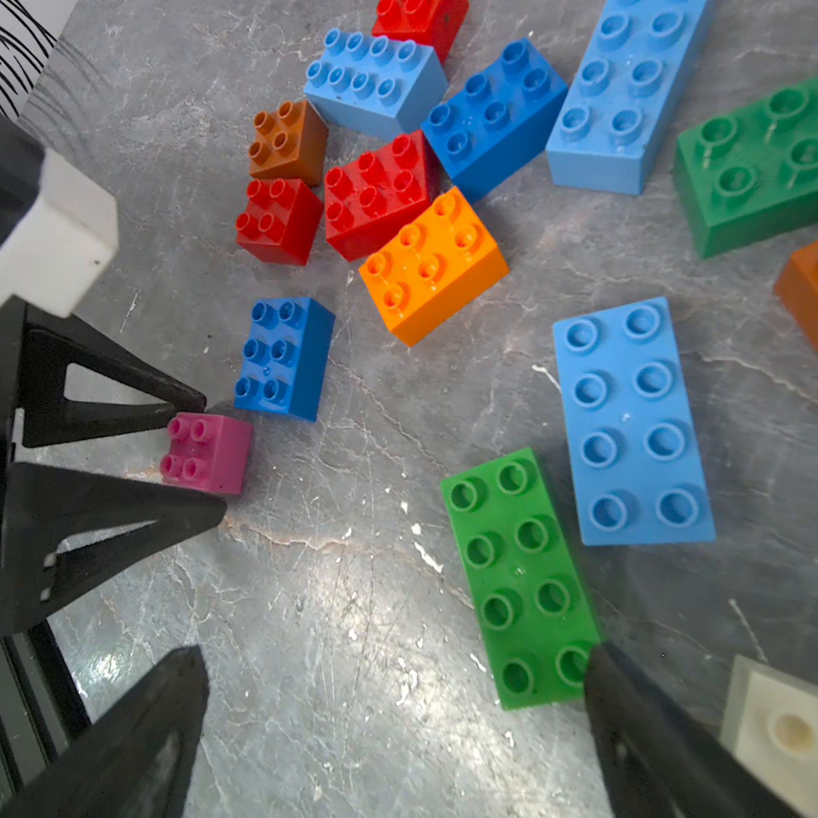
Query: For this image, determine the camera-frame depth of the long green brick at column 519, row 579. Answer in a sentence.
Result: The long green brick at column 519, row 579 lies at roughly 0.134 metres from the camera.
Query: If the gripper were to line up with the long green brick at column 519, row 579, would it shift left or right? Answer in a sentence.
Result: The lateral correction needed for the long green brick at column 519, row 579 is to the right.
